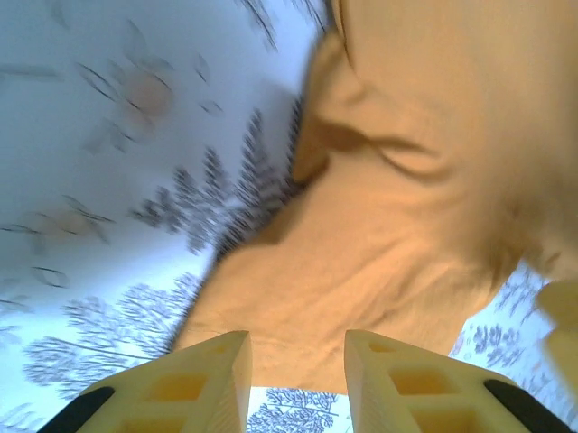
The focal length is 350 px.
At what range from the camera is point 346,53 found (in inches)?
5.22

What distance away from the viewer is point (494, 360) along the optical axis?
0.288 metres

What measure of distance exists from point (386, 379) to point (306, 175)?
8.8 centimetres

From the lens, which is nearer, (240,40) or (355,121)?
(240,40)

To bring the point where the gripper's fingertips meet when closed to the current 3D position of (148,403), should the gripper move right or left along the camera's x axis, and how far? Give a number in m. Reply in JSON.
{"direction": "left", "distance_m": 0.026}

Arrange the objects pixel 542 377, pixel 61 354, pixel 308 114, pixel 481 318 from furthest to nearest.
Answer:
pixel 542 377
pixel 481 318
pixel 308 114
pixel 61 354

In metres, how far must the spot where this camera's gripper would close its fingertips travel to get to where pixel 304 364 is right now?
0.082

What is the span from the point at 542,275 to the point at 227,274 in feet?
0.937

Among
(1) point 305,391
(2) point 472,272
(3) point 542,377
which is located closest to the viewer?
(1) point 305,391

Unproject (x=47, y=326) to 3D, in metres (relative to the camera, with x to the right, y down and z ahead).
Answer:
(-0.074, 0.033, 0.105)

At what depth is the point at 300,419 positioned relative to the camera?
0.178m

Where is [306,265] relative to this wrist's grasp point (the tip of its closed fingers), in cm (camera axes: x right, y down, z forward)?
(0.4, -1.4, 5.6)

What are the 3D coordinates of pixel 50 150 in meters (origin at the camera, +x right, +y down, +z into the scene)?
(-0.065, -0.018, 0.094)

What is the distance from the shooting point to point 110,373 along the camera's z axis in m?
0.119

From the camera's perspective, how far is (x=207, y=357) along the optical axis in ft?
0.248

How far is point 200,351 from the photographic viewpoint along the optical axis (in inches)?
3.08

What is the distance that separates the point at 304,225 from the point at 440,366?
0.083 metres

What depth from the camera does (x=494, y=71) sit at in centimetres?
18.5

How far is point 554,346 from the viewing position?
0.505 feet

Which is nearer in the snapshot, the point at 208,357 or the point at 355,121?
the point at 208,357

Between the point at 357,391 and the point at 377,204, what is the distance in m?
0.099

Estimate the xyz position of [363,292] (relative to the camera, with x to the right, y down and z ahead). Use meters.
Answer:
(0.036, 0.038, 0.175)

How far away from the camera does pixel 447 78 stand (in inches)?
6.55

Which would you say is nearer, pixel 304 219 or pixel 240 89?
pixel 240 89

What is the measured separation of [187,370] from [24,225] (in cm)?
6.4

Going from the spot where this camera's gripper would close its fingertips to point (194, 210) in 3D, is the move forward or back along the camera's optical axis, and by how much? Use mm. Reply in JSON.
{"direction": "forward", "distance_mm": 26}

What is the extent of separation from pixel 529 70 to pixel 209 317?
221mm
